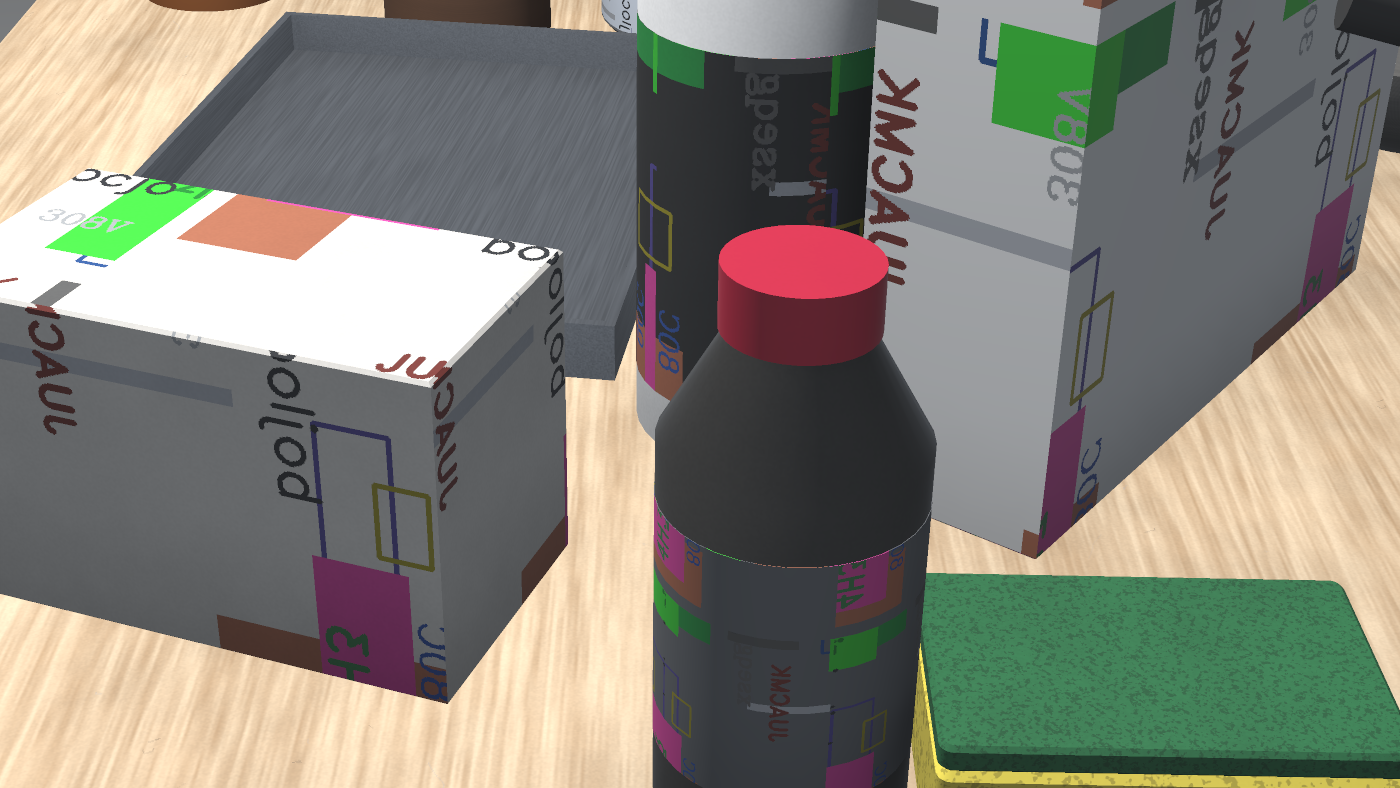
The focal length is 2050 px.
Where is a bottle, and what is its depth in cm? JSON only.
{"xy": [791, 530], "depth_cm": 35.9}
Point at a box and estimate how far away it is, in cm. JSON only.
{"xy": [279, 426], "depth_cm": 41.8}
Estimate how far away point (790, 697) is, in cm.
37.7
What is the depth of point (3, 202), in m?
0.660
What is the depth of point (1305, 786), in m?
0.382
